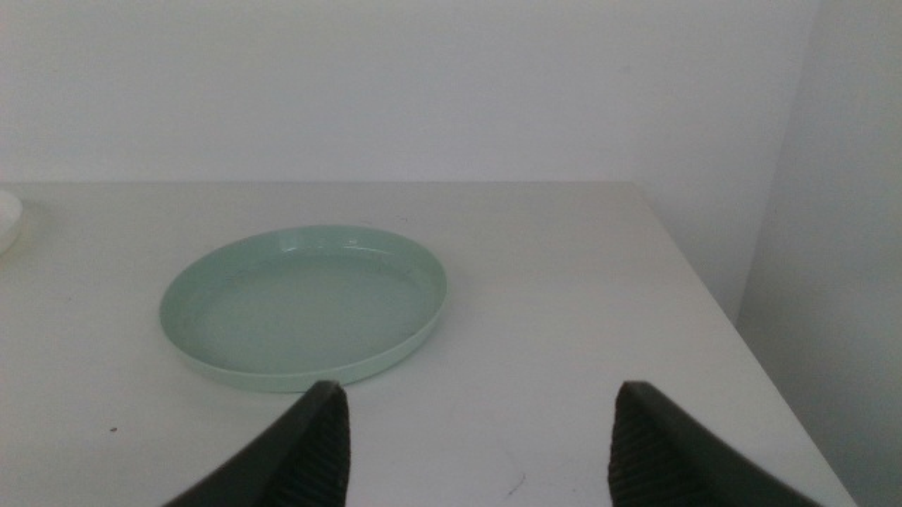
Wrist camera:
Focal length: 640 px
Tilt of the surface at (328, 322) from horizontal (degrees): 0
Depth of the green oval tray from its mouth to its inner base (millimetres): 17
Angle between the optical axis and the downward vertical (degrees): 61
